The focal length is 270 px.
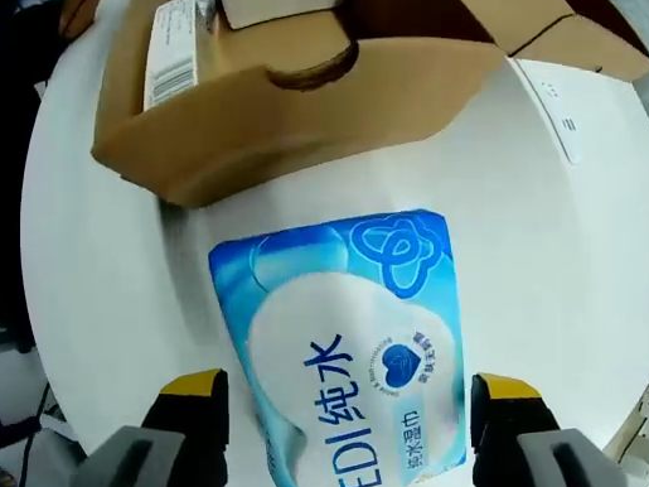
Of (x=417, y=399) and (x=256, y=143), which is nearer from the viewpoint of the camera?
(x=417, y=399)

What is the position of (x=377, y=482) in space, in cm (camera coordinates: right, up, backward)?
(2.0, -9.6, -7.3)

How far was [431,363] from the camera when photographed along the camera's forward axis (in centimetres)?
8.2

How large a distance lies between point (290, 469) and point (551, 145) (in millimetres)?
294

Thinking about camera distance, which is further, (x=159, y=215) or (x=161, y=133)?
(x=159, y=215)

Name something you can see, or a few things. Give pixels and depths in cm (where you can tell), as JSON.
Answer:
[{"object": "white worktop", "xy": [572, 279]}, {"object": "wet-wipe pack", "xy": [347, 352], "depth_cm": 8.1}, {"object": "shoe box", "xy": [295, 114], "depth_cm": 8.9}]

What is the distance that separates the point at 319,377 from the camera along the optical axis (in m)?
0.079

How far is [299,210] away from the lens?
0.151m

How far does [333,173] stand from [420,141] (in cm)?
6.2

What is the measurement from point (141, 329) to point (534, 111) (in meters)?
0.365

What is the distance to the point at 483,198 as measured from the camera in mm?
155

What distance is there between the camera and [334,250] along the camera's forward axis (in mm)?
87

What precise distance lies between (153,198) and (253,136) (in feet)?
0.342

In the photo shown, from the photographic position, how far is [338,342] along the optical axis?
81 mm

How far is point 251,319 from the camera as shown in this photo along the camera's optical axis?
0.084m

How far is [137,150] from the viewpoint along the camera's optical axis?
6.8 cm

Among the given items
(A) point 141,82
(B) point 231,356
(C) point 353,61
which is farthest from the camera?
(B) point 231,356

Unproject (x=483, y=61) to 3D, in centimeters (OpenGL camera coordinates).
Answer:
(5.9, 7.1, -7.0)
